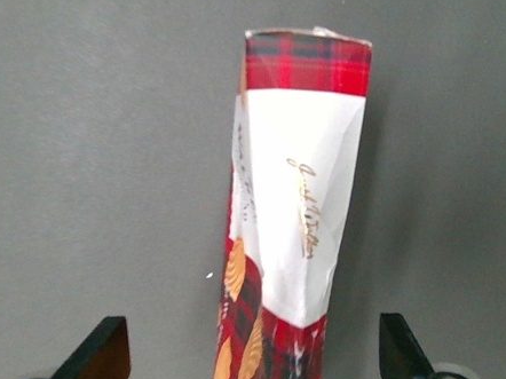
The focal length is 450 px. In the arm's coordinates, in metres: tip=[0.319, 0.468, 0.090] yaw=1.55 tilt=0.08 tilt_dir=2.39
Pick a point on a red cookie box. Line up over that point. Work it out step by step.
Red cookie box: pixel (291, 275)
Going straight down, the gripper lands at: (250, 321)
Offset right in the image ~ 0.012 m
Offset up in the image ~ 0.029 m
Image right, in the arm's axes = (cos(yaw), sin(yaw)) = (cos(1.55), sin(1.55)) = (0.021, 1.000)
Image up, in the arm's axes = (-sin(yaw), cos(yaw)) = (-1.000, 0.021)
Move = offset right * image right + offset up * image up = 0.012 * (0.021, 1.000) + 0.029 * (-1.000, 0.021) = (-0.029, 0.013) m
Target = tip + move = (0.319, 0.468) + (-0.029, 0.013) = (0.290, 0.481) m
Distance to move = sqrt((-0.029)**2 + 0.013**2) = 0.032 m
Lined up before the move (within 0.02 m)? 0.032 >= 0.02, so no
